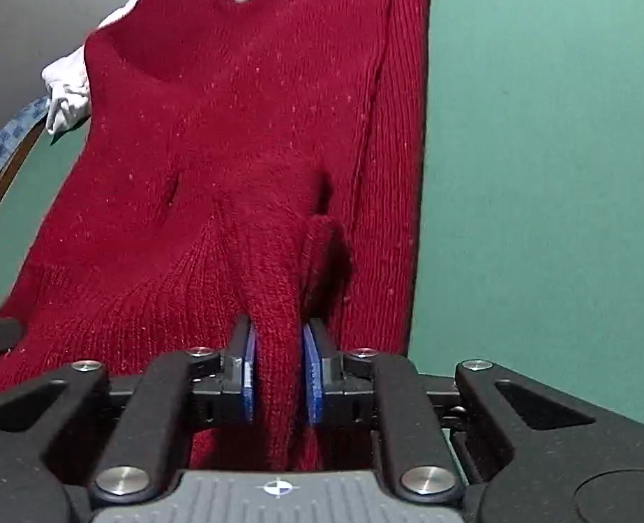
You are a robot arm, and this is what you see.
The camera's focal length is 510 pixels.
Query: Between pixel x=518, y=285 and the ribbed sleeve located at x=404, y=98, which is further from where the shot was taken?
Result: The ribbed sleeve located at x=404, y=98.
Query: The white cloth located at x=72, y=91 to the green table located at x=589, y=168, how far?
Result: 49.7 centimeters.
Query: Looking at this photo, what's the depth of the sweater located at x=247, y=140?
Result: 23.8 centimeters.
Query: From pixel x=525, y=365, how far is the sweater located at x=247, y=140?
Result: 16.0 centimeters.
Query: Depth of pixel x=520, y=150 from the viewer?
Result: 17.8 centimeters.
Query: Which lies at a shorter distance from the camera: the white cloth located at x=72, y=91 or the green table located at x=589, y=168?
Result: The green table.
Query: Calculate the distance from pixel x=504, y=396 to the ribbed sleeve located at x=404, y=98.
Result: 15.5 centimeters.
